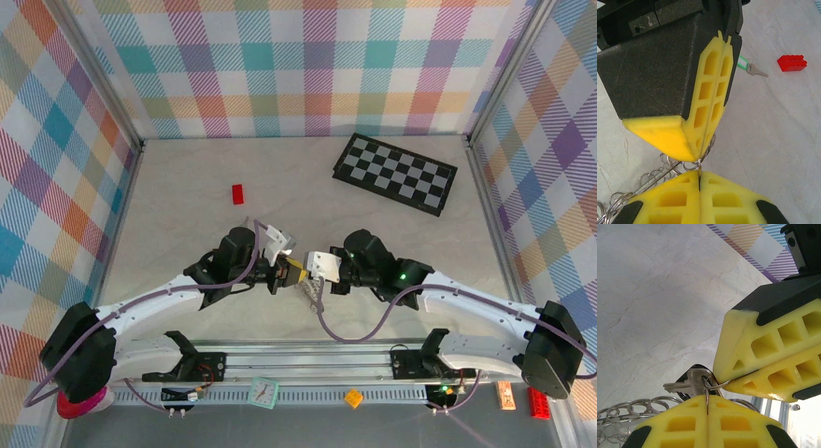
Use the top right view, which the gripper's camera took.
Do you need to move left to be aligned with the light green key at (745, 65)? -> No.
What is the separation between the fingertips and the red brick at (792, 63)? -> 0.40m.
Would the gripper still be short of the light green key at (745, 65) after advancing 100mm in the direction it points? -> Yes.
